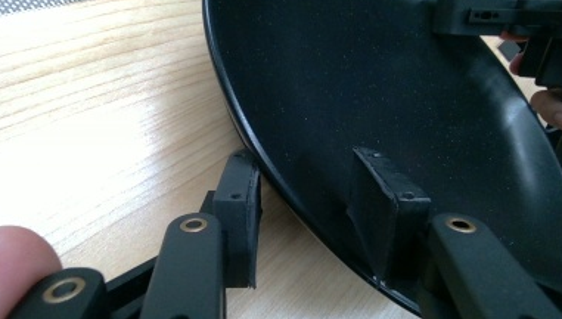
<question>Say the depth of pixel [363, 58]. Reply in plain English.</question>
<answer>It's 18.6 cm away.</answer>
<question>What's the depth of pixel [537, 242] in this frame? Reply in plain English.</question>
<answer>Somewhere near 17.0 cm.</answer>
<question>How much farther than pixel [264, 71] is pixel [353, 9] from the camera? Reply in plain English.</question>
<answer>About 5.7 cm.</answer>
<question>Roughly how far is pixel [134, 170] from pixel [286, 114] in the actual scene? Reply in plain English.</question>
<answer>About 6.6 cm apart.</answer>
